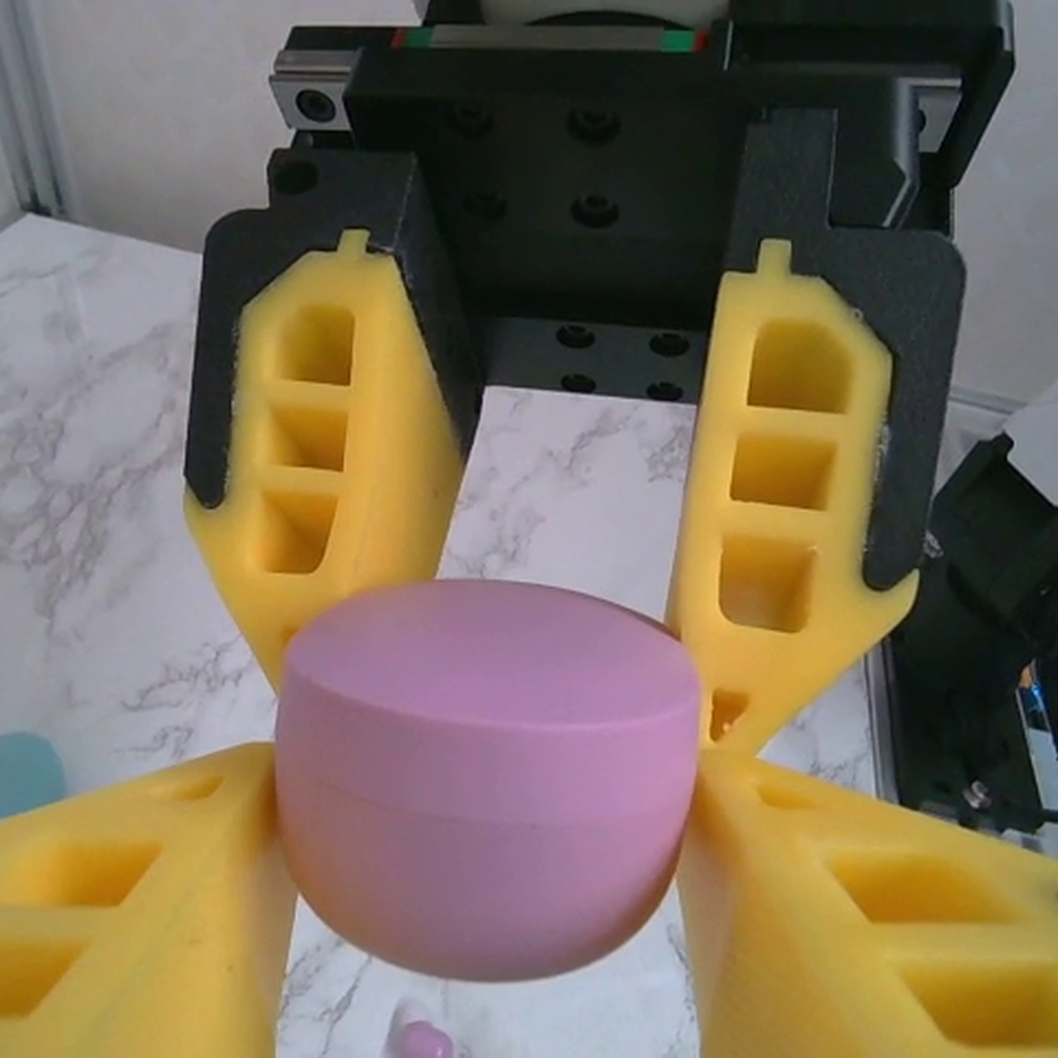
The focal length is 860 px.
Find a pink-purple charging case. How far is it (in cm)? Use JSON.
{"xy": [488, 737], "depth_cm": 6.2}
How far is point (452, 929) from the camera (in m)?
0.07
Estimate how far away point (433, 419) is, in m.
0.13
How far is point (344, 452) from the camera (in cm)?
10.5
